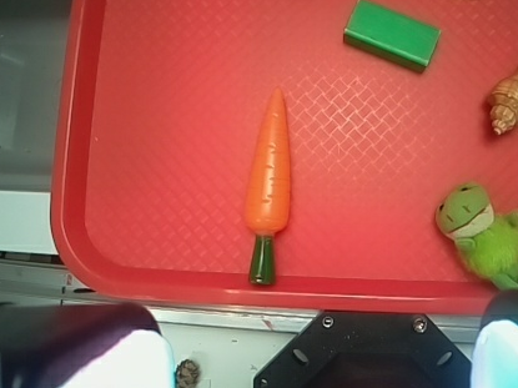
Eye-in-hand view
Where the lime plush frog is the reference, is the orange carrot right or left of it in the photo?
left
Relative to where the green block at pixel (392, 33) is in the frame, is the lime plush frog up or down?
down
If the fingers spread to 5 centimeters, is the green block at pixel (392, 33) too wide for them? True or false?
false
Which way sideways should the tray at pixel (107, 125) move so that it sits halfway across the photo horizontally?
right
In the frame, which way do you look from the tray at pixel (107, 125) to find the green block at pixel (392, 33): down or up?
up
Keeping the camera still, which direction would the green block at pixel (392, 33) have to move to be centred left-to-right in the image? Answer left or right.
left
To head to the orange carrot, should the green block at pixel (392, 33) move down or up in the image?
down
